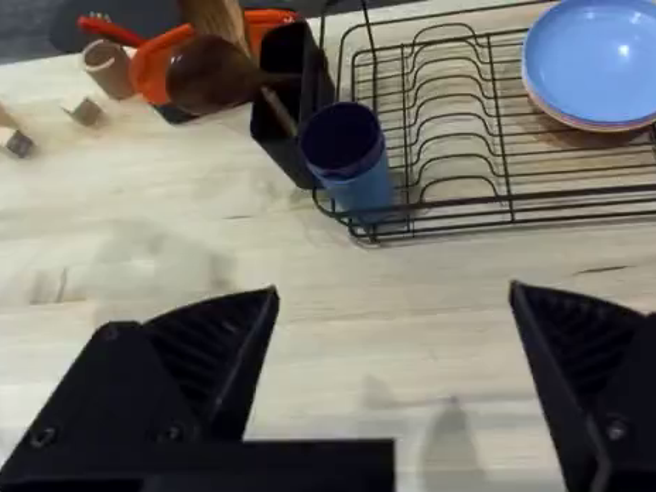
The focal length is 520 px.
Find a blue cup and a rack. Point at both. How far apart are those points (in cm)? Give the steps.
Blue cup: at (341, 139), depth ~ 49.8 cm
Rack: at (495, 168), depth ~ 58.1 cm
Gap across the image ~ 16.7 cm
Depth gap = 58.1 - 49.8 = 8.3 cm
Straight-line distance = sqrt(gap across the image**2 + depth gap**2) = sqrt(16.7**2 + 8.3**2) = 18.6 cm
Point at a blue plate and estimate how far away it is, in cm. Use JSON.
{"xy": [608, 51], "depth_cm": 58.3}
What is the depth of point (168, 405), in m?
0.125
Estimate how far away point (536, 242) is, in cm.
54.0
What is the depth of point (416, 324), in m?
0.524
